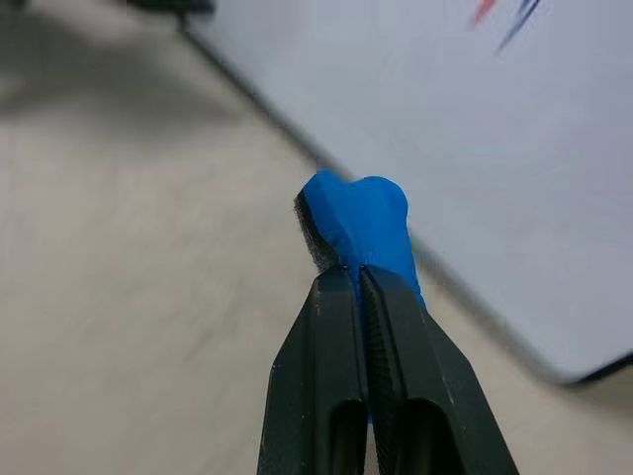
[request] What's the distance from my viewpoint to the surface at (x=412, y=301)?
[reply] It's about 7.7 cm away.
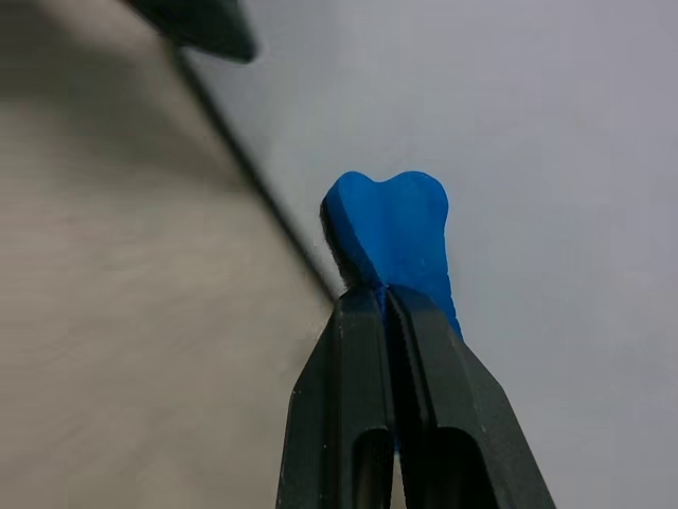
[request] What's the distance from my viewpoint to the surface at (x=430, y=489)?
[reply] It's about 6.4 cm away.
